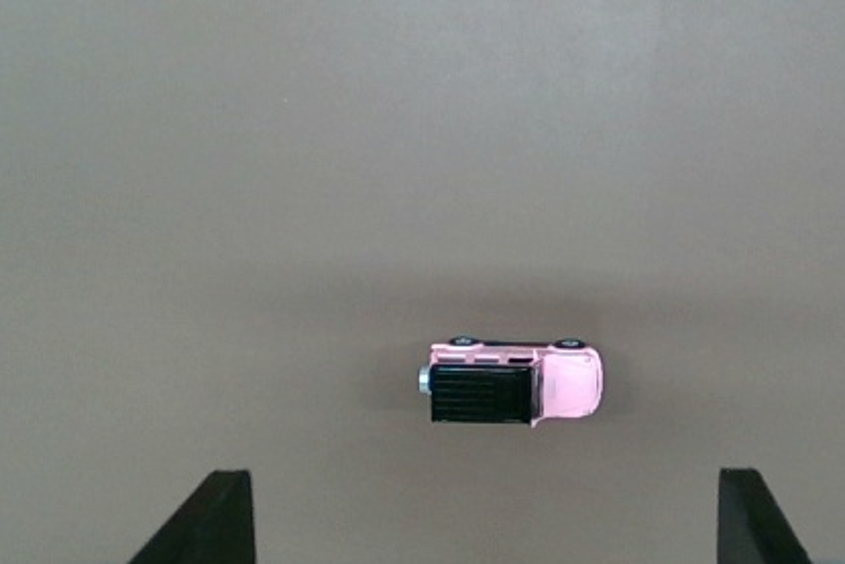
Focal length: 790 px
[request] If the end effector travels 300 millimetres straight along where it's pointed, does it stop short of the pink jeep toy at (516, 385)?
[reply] Yes
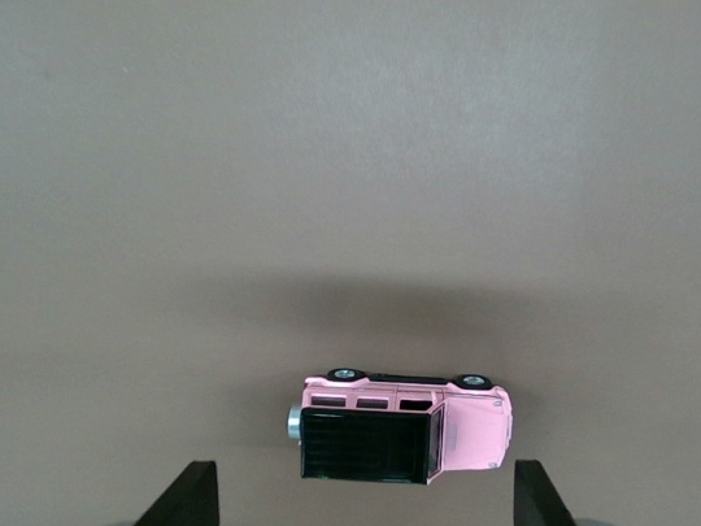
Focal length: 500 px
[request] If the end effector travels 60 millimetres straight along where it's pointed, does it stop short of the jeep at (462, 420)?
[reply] Yes
